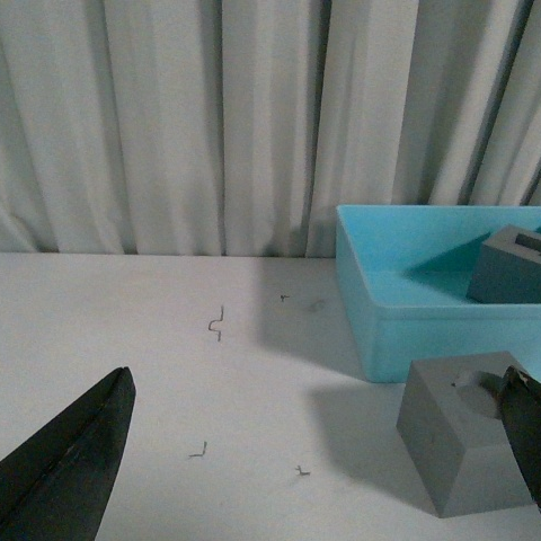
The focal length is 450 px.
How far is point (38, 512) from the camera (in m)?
0.066
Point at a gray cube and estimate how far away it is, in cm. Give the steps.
Pixel: (451, 428)
Opposite edges: (455, 357), (469, 513)
Apparent size = sqrt((469 - 455)^2 + (513 - 357)^2) = 157 px
Real size ≈ 11.7 cm
Depth = focal length * real size / apparent size = 450 * 11.7 / 157 = 33.5 cm
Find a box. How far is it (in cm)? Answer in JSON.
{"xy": [406, 258], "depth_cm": 63.8}
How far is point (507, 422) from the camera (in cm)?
9.8
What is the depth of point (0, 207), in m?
0.628
